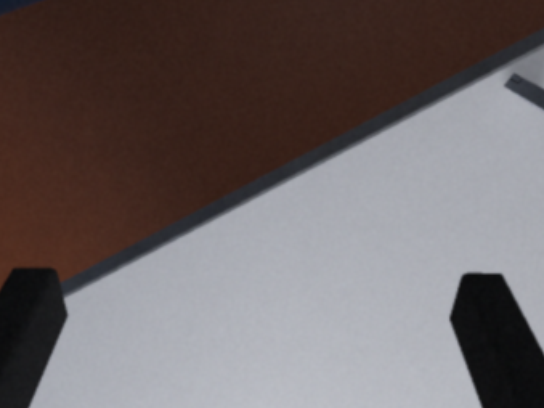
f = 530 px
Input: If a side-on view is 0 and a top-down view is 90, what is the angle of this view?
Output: 61°
